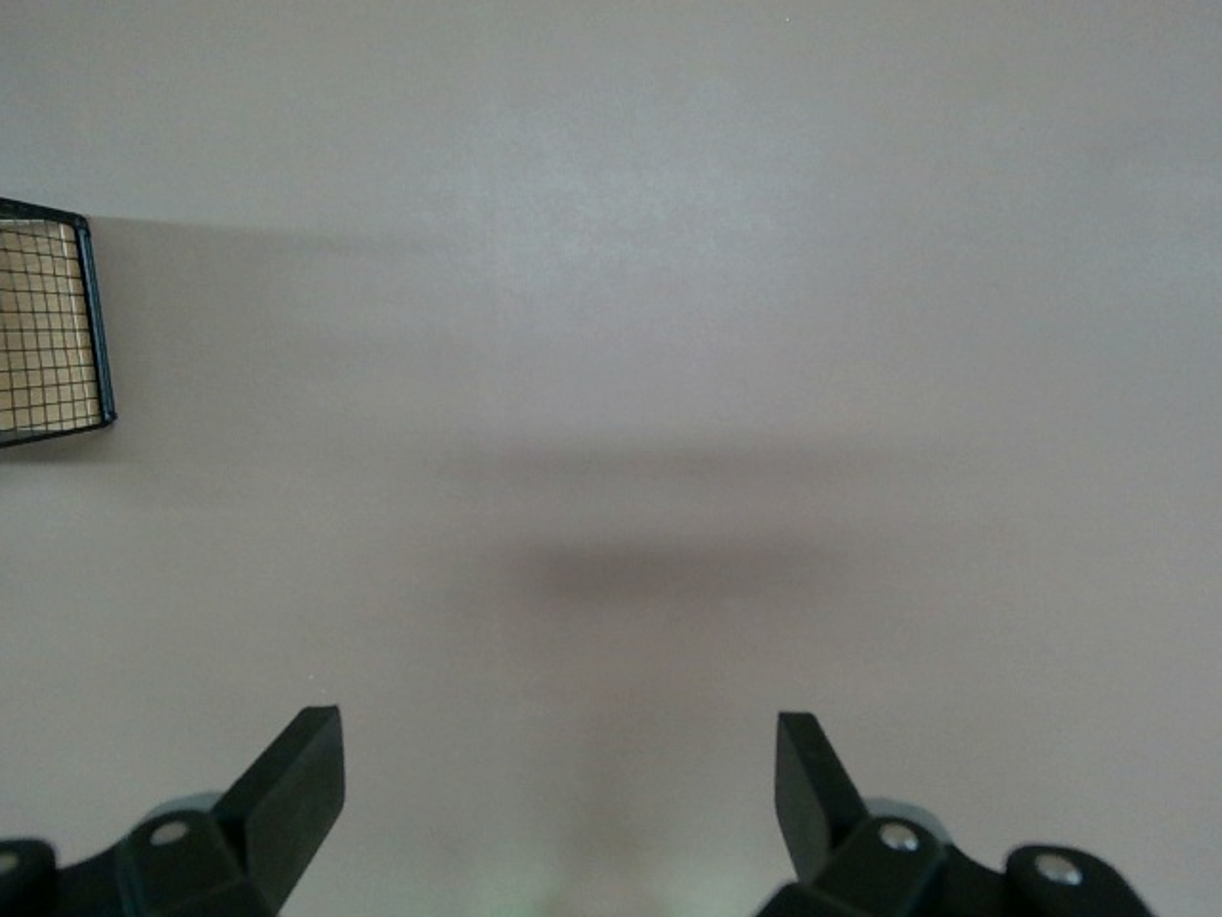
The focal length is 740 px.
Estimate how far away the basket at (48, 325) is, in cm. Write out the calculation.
Real size ≈ 16.3 cm
Opposite edges: (58, 211), (58, 436)
Size in the image = 436 − 211 = 225 px
Depth = focal length × real size ÷ size in the image = 740 × 16.3 ÷ 225 = 53.6 cm
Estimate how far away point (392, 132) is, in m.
0.532
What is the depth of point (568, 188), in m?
0.537
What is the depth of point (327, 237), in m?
0.547
